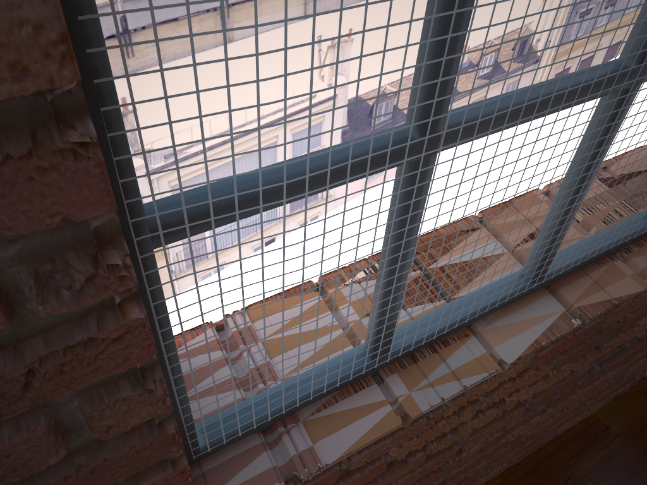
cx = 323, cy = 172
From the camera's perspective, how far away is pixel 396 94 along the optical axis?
21.6 feet

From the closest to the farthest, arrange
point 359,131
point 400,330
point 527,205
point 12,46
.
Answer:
point 12,46 < point 400,330 < point 527,205 < point 359,131

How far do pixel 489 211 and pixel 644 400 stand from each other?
917mm

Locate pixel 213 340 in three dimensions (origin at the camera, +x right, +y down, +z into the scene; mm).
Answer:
(-162, 248, 823)

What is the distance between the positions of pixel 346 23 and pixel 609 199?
4550mm

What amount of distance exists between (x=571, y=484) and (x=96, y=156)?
1.51 m

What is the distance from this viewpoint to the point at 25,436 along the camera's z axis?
1.20ft

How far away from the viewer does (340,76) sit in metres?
5.76

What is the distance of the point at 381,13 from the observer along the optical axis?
5.62m

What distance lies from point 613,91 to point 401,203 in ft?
0.94

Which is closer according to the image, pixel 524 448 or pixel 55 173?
pixel 55 173

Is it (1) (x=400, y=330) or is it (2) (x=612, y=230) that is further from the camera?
(2) (x=612, y=230)

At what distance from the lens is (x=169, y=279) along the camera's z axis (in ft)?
19.1

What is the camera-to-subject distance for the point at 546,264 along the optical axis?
0.88m

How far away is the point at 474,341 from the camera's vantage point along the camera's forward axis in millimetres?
842

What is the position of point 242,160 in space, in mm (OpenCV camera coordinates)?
(-801, -118, 5527)

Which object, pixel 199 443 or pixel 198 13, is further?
pixel 198 13

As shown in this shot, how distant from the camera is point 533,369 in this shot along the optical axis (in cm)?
90

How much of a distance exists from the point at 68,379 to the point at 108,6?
3908mm

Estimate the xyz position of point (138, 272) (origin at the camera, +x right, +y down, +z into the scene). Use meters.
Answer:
(-0.15, 0.08, 0.44)

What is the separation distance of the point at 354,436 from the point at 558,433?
96 centimetres

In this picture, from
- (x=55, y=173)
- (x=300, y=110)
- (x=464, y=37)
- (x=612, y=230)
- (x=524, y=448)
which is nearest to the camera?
(x=55, y=173)

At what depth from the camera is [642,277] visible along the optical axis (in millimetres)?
967
